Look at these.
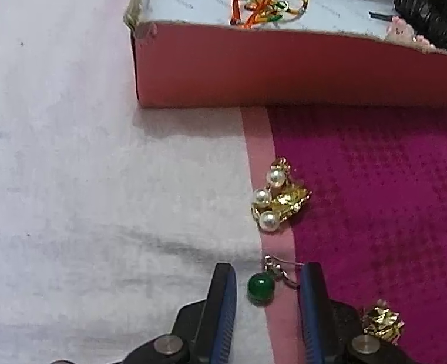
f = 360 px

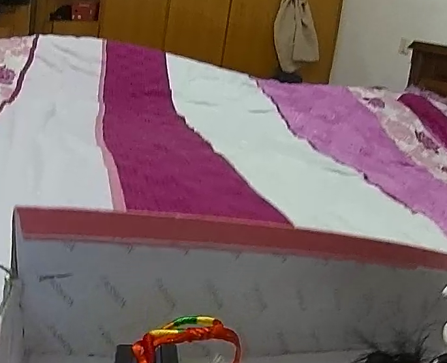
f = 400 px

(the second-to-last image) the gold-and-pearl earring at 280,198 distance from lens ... 13.8 centimetres
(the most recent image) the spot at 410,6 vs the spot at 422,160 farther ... the spot at 410,6
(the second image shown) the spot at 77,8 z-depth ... 242.8 centimetres
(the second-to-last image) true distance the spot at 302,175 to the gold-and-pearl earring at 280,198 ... 1.7 centimetres
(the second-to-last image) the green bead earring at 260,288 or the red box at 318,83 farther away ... the red box
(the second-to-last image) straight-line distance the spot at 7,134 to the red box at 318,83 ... 14.8 centimetres
